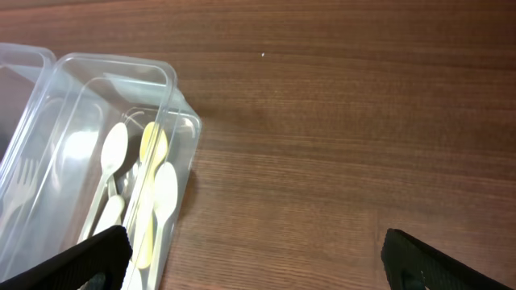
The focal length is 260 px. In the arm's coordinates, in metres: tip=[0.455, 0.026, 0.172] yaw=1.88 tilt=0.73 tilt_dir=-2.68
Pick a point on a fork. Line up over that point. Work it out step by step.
Fork: pixel (20, 192)
Going straight down, the gripper lands at: (280, 229)
Gap right in the image ≈ -0.246 m
Gap up in the image ≈ 0.033 m
Image right, in the arm's axes = (cos(yaw), sin(yaw)) = (cos(1.88), sin(1.88)) = (-0.304, 0.953)
Image up, in the arm's axes = (-sin(yaw), cos(yaw)) = (-0.953, -0.304)
Move = gap right * image right + gap up * image up = -0.246 * (-0.304, 0.953) + 0.033 * (-0.953, -0.304) = (0.043, -0.244) m
Target = tip + move = (0.455, 0.026) + (0.043, -0.244) = (0.498, -0.218) m
Length of the move = sqrt(0.043^2 + (-0.244)^2) = 0.248 m
Lined up already (within 0.02 m)? 0.248 >= 0.02, so no
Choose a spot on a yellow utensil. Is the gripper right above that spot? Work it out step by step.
Yellow utensil: pixel (143, 232)
Going straight down, the gripper lands at: (280, 229)
Gap right in the image ≈ -0.143 m
Gap up in the image ≈ -0.004 m
Image right, in the arm's axes = (cos(yaw), sin(yaw)) = (cos(1.88), sin(1.88)) = (-0.304, 0.953)
Image up, in the arm's axes = (-sin(yaw), cos(yaw)) = (-0.953, -0.304)
Move = gap right * image right + gap up * image up = -0.143 * (-0.304, 0.953) + (-0.004) * (-0.953, -0.304) = (0.047, -0.135) m
Target = tip + move = (0.455, 0.026) + (0.047, -0.135) = (0.502, -0.109) m
Length of the move = sqrt(0.047^2 + (-0.135)^2) = 0.143 m
Lined up (within 0.02 m)? 0.143 >= 0.02, so no
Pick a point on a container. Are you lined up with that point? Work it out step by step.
Container: pixel (105, 89)
Going straight down, the gripper lands at: (280, 229)
Gap right in the image ≈ -0.193 m
Gap up in the image ≈ 0.151 m
Image right, in the arm's axes = (cos(yaw), sin(yaw)) = (cos(1.88), sin(1.88)) = (-0.304, 0.953)
Image up, in the arm's axes = (-sin(yaw), cos(yaw)) = (-0.953, -0.304)
Move = gap right * image right + gap up * image up = -0.193 * (-0.304, 0.953) + 0.151 * (-0.953, -0.304) = (-0.085, -0.230) m
Target = tip + move = (0.455, 0.026) + (-0.085, -0.230) = (0.370, -0.204) m
Length of the move = sqrt((-0.085)^2 + (-0.230)^2) = 0.245 m
Lined up (within 0.02 m)? 0.245 >= 0.02, so no
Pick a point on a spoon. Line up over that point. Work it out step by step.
Spoon: pixel (115, 143)
Going straight down, the gripper lands at: (280, 229)
Gap right in the image ≈ -0.189 m
Gap up in the image ≈ 0.094 m
Image right, in the arm's axes = (cos(yaw), sin(yaw)) = (cos(1.88), sin(1.88)) = (-0.304, 0.953)
Image up, in the arm's axes = (-sin(yaw), cos(yaw)) = (-0.953, -0.304)
Move = gap right * image right + gap up * image up = -0.189 * (-0.304, 0.953) + 0.094 * (-0.953, -0.304) = (-0.032, -0.209) m
Target = tip + move = (0.455, 0.026) + (-0.032, -0.209) = (0.423, -0.183) m
Length of the move = sqrt((-0.032)^2 + (-0.209)^2) = 0.211 m
Lined up already (within 0.02 m)? 0.211 >= 0.02, so no
